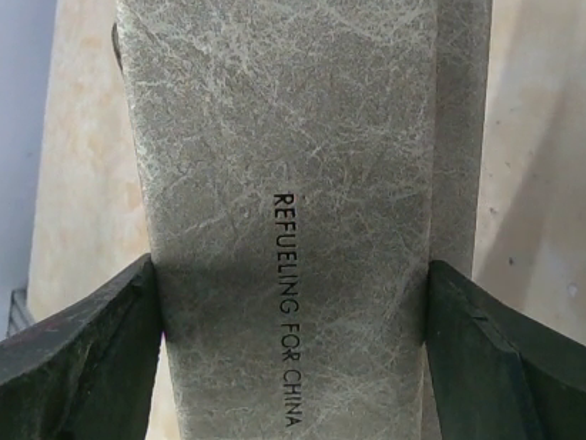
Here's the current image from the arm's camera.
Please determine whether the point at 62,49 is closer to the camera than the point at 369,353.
no
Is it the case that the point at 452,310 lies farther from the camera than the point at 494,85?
no
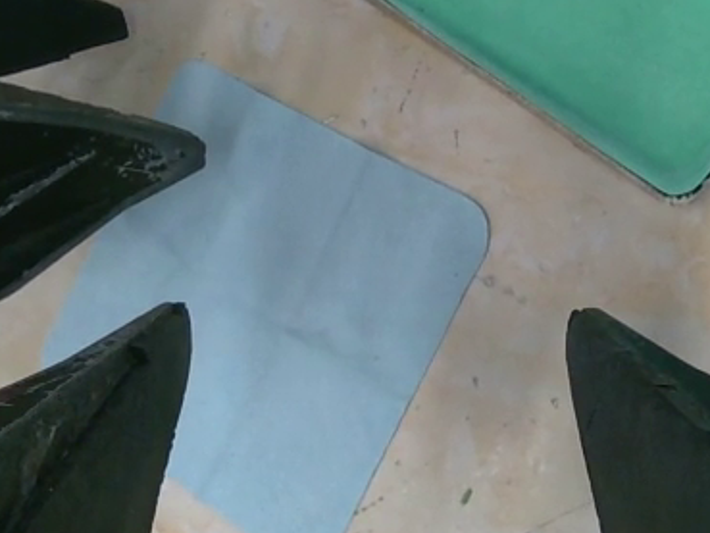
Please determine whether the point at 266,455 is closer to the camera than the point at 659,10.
no
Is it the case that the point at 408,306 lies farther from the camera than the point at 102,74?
no
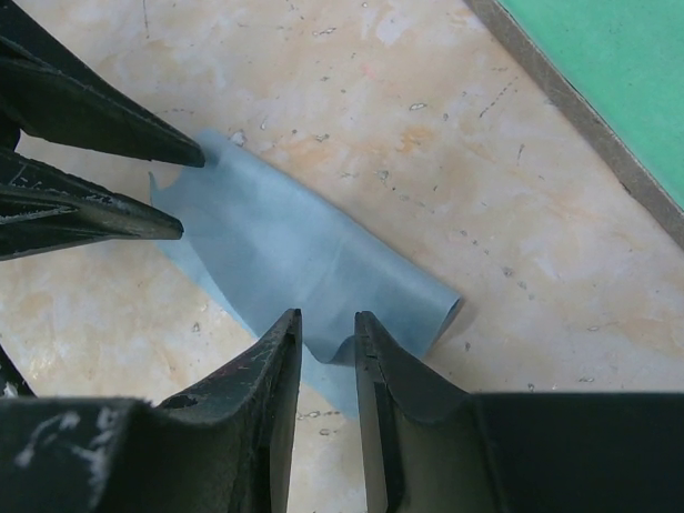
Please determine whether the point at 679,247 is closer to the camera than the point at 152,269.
yes
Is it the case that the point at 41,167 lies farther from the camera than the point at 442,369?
no
